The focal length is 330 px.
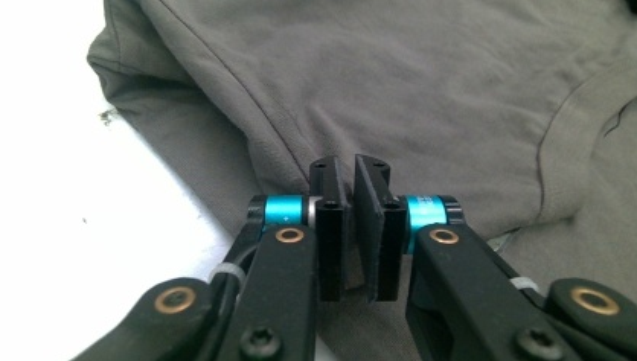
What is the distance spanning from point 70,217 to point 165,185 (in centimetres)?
3.0

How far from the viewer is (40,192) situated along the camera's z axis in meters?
0.108

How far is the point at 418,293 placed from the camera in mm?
76

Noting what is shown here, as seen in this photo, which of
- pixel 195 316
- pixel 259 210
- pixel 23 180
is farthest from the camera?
pixel 23 180

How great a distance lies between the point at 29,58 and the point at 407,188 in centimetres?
16.3

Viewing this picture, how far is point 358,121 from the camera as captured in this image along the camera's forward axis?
128mm

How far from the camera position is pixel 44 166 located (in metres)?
0.113

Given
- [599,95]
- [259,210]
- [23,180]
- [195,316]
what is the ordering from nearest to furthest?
[195,316]
[259,210]
[23,180]
[599,95]

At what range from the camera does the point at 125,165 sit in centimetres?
11.7

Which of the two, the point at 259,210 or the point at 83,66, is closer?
the point at 259,210

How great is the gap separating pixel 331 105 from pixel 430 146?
4.1 centimetres

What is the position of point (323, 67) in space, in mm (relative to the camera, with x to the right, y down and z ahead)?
(2, -48, 142)

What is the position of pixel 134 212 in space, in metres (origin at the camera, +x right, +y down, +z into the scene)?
(-0.061, 0.011, 0.108)

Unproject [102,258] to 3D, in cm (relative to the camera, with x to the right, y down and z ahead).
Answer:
(-6.6, 2.4, 9.9)

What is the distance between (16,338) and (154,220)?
44 mm

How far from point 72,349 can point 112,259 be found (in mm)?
25

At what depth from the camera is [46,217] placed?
0.341 ft

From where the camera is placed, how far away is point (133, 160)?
4.66 inches

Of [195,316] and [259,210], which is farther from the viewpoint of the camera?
[259,210]

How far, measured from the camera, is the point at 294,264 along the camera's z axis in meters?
0.064

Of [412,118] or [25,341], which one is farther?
[412,118]

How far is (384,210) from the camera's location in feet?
0.259

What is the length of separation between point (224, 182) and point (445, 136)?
0.289 feet
